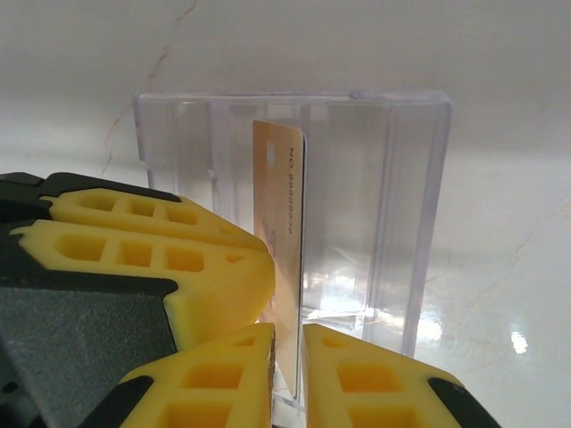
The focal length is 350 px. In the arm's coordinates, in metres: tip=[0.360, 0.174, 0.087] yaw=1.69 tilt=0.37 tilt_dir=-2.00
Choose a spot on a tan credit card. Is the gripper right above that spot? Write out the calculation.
Tan credit card: at (284, 232)
Spot straight below the gripper: (338, 247)
Error right in the image ≈ -0.008 m
Error up in the image ≈ 0.023 m
Image right, in the arm's axes = (cos(yaw), sin(yaw)) = (cos(1.69), sin(1.69)) = (-0.119, 0.993)
Image up, in the arm's axes = (-sin(yaw), cos(yaw)) = (-0.993, -0.119)
Move = error right × image right + error up × image up = -0.008 × (-0.119, 0.993) + 0.023 × (-0.993, -0.119) = (-0.022, -0.011) m
Target = tip + move = (0.360, 0.174) + (-0.022, -0.011) = (0.338, 0.163) m
Distance to move = √((-0.022)² + (-0.011)²) = 0.025 m
Lined up (within 0.02 m)? 0.025 ≥ 0.02, so no
